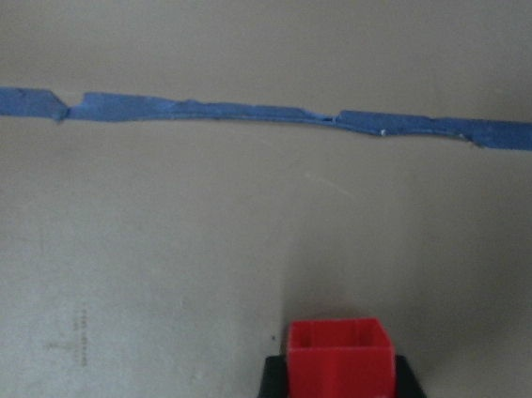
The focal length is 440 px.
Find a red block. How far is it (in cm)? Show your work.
Pixel: (341, 359)
Edges: (290, 386), (395, 384)
Span in the image = sqrt((395 - 290)**2 + (386 - 384)**2) = 105 px
True span ~ 3.1 cm
Depth = focal length * true span / span in the image = 440 * 3.1 / 105 = 13.0 cm
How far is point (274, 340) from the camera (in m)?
0.16
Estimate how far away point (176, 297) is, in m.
0.16
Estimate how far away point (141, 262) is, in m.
0.16
